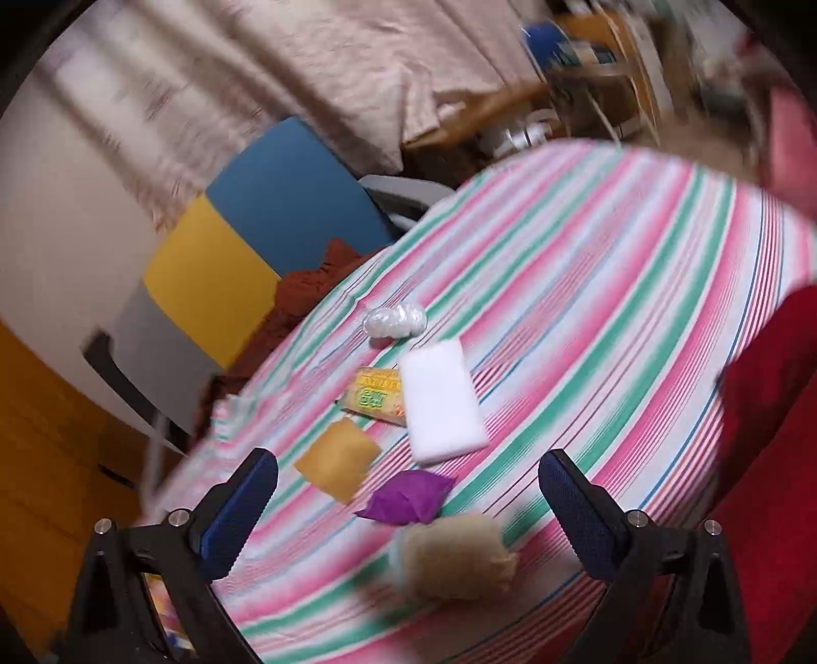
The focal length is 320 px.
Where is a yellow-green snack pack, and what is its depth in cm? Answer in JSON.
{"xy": [376, 396], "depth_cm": 28.9}
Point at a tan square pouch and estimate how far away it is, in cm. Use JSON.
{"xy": [337, 460], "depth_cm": 25.6}
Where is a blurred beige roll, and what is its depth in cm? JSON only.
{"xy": [452, 557], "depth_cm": 14.7}
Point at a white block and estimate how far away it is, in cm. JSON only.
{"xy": [442, 404], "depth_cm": 23.4}
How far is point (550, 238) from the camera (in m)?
0.303
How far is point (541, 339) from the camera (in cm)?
24.7
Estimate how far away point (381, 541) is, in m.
0.221
